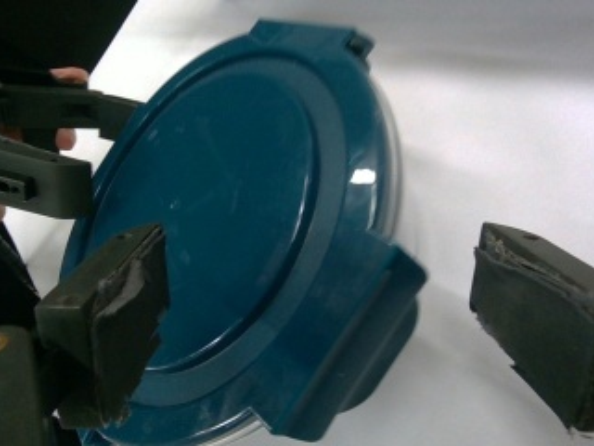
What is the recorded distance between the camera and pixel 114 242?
0.270 feet

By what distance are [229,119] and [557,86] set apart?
12.2 centimetres

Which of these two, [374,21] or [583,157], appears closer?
[583,157]

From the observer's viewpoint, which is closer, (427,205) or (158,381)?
(158,381)

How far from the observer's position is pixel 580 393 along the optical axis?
68 millimetres

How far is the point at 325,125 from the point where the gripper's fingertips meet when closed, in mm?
34

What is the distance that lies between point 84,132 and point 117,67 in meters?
0.075

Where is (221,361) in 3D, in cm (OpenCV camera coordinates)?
(-2.0, 3.6, 10.5)

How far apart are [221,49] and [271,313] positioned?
109 millimetres

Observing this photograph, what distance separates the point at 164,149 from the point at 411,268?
0.109 meters

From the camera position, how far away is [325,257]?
9.8 centimetres

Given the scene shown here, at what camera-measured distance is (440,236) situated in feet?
0.511

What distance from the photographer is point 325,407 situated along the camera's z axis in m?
0.092

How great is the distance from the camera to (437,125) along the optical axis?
0.174 metres

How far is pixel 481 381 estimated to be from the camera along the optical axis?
131 millimetres

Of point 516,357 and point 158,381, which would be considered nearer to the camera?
point 516,357

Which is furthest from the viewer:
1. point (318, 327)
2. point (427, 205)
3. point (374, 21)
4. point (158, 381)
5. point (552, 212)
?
point (374, 21)

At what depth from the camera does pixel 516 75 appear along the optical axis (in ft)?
0.531

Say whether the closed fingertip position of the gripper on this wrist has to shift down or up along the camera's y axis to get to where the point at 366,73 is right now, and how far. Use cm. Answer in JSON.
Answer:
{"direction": "up", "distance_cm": 4.8}

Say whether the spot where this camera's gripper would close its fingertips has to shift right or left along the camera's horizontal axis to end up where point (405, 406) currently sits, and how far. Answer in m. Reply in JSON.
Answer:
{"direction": "right", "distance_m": 0.032}

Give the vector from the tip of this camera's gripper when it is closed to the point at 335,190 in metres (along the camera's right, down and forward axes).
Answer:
(0.004, -0.015, -0.010)

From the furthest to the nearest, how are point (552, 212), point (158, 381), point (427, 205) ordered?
1. point (427, 205)
2. point (552, 212)
3. point (158, 381)

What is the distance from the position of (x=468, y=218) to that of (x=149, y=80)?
30.2cm

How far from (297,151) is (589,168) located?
3.90 inches

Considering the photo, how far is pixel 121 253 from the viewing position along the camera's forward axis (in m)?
0.077

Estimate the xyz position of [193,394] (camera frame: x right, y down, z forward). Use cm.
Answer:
(-2.8, 4.6, 10.7)

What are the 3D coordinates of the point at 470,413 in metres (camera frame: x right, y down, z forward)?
(0.055, 0.061, 0.130)
